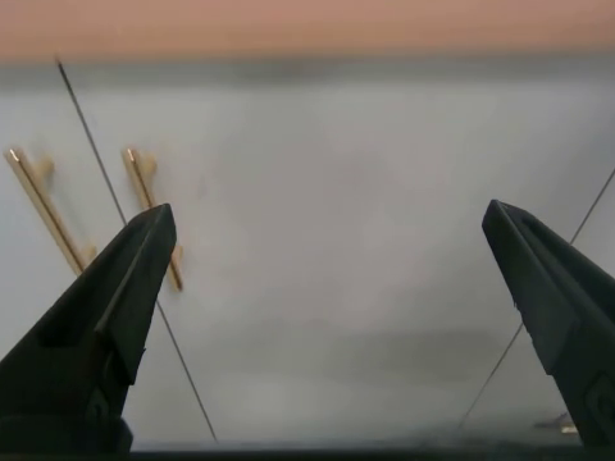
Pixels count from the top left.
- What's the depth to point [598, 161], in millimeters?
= 284
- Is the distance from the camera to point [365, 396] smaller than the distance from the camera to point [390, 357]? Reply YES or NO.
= NO
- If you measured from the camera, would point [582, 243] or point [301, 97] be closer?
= point [301, 97]
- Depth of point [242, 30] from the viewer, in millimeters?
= 206
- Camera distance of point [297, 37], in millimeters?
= 210
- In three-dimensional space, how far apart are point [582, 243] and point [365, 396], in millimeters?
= 331
